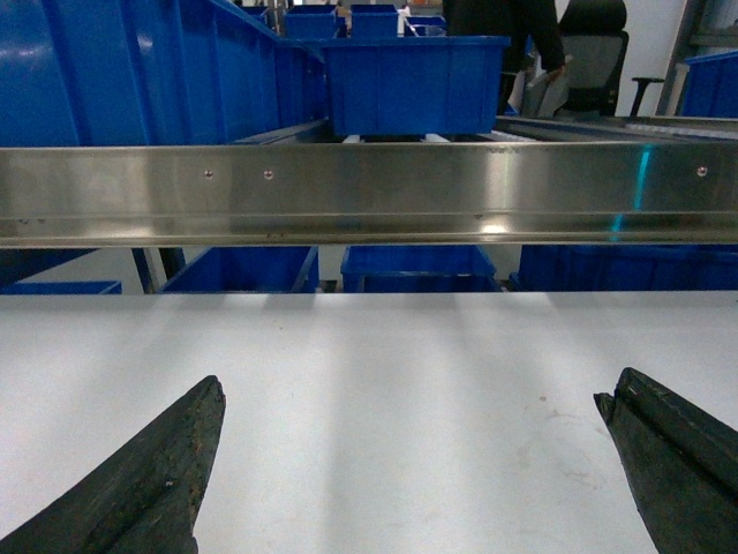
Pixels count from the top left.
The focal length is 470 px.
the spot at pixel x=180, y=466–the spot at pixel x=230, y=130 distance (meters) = 0.583
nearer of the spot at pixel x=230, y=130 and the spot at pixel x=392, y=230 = spot at pixel x=392, y=230
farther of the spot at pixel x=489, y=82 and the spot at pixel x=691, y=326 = spot at pixel x=489, y=82
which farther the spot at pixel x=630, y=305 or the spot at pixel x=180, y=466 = spot at pixel x=630, y=305
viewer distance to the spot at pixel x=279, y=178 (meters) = 0.444
